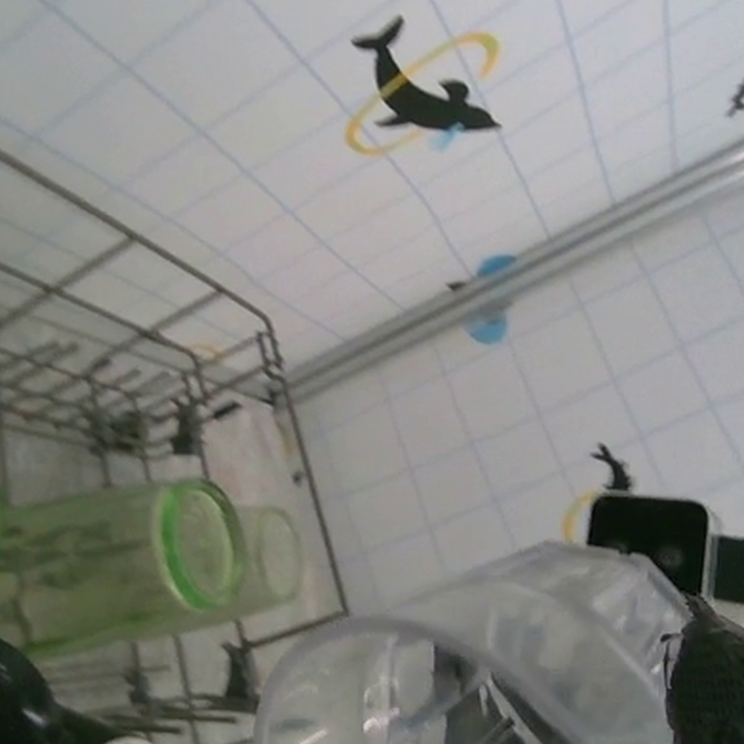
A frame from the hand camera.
With sorted(objs, key=lambda o: -o.x), would the rack seen at [18, 358] appear before or after a detection at the image's centre column?
1. before
2. after
=> 2.
In an unaltered print of this photo, which half, right or left, should you tell a friend to check for the part of the rack seen at [18, 358]?
1. left
2. right
=> 1.
